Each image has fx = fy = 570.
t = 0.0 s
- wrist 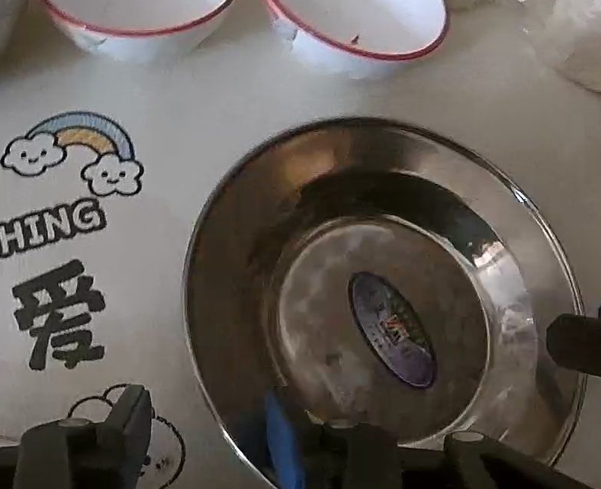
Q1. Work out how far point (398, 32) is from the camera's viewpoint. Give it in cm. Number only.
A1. 27.1

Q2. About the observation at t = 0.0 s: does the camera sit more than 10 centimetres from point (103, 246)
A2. yes

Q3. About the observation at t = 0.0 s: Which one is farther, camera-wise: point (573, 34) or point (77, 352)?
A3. point (573, 34)

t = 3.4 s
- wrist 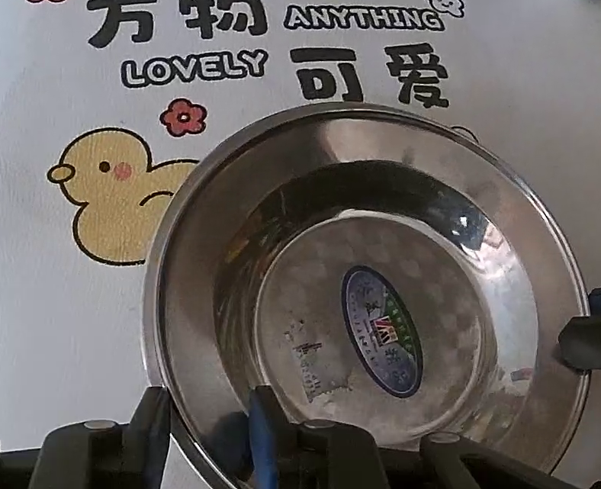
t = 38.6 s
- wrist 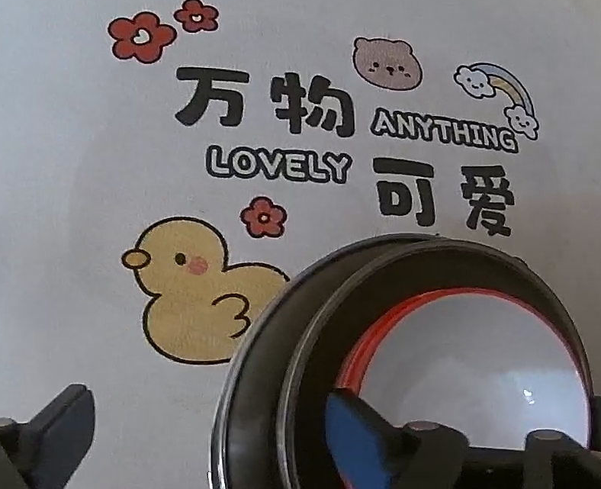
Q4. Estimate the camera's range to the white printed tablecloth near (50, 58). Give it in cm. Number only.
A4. 24.5

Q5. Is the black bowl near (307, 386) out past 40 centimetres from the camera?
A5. no

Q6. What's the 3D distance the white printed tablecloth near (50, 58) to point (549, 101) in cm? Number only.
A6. 28.6

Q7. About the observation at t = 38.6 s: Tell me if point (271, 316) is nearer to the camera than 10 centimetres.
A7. no

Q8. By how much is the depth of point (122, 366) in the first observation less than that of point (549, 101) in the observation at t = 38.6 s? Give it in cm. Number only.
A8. 13.2

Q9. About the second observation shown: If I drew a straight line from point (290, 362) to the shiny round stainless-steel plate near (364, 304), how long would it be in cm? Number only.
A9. 3.5

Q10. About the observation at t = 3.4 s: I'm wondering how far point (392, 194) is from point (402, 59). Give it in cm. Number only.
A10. 10.6

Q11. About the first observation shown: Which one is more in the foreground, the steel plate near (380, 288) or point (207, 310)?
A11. point (207, 310)

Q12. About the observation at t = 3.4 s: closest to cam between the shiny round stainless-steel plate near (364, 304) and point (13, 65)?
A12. shiny round stainless-steel plate near (364, 304)

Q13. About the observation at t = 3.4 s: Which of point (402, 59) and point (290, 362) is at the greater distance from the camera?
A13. point (402, 59)

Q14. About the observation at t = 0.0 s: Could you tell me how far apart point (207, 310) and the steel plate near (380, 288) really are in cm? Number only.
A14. 6.6

